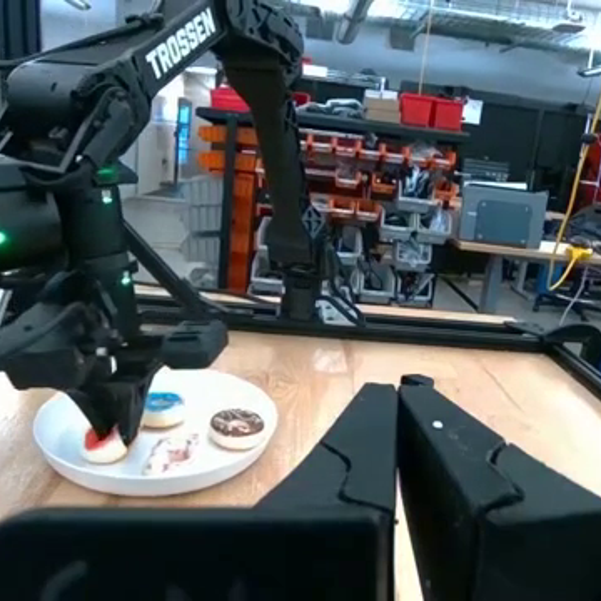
**Question:** Which side of the tiny brown donut seen at 236,424 do I put my fingers on to slide it closer to the gripper, right or left, in the camera view?
**Answer:** left

**Question:** Is the claim 'the tiny blue donut seen at 162,416 is not on the right side of the photo' correct?
**Answer:** yes

**Question:** A puck slides from the tiny blue donut seen at 162,416 horizontally toward the left border of the image. Will it go over the image's central vertical line?
**Answer:** no

